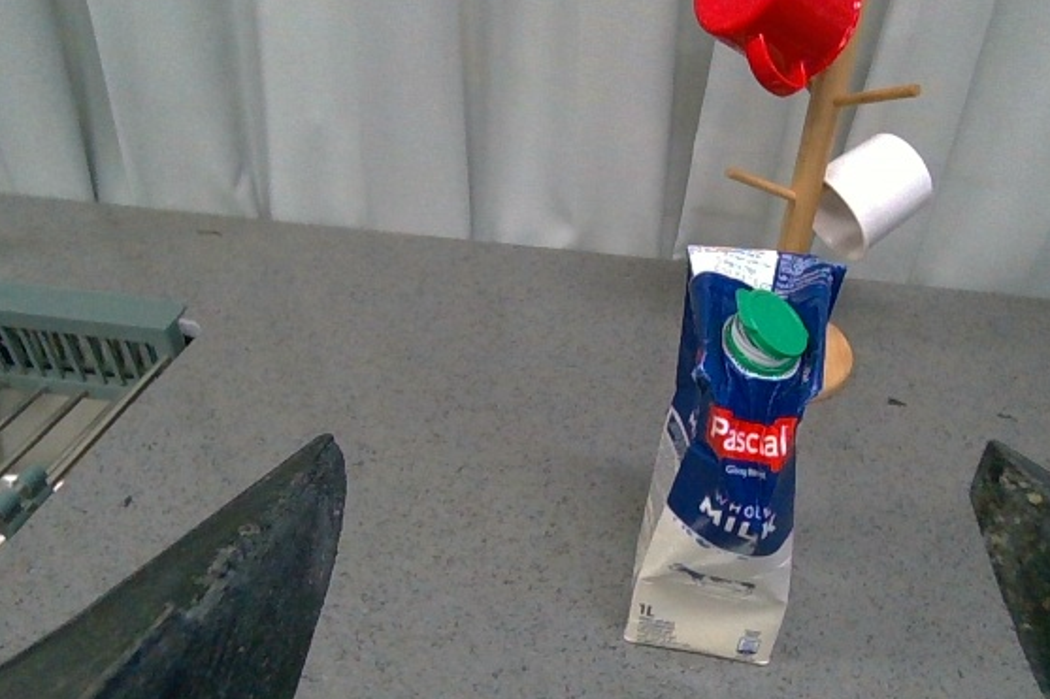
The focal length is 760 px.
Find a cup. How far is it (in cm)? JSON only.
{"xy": [879, 181], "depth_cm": 51.5}
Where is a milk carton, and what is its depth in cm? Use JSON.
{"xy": [717, 539], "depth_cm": 30.3}
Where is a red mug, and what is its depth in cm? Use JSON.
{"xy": [779, 2], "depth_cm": 39.6}
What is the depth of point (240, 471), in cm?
46.7
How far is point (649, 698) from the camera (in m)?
0.361
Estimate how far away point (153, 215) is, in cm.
74.3
